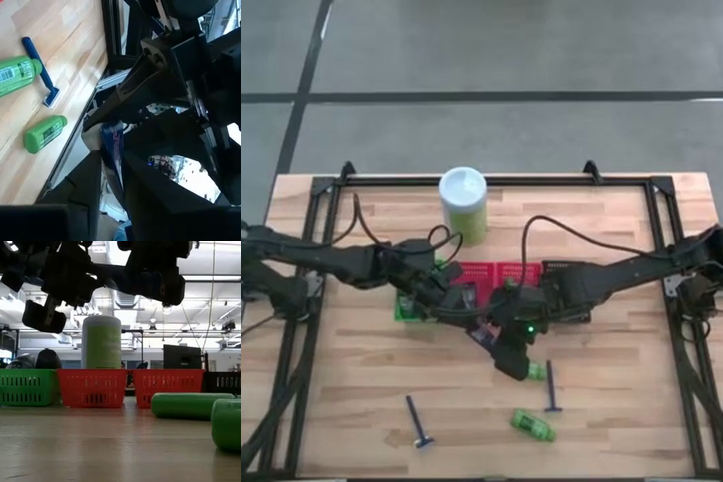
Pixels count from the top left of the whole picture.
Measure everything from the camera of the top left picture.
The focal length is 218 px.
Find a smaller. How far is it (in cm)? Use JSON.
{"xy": [44, 132], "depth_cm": 33.7}
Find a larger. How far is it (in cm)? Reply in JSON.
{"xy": [6, 77], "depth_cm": 23.8}
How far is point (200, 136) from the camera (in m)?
0.150
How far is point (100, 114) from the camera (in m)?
0.152
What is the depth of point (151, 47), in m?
0.134
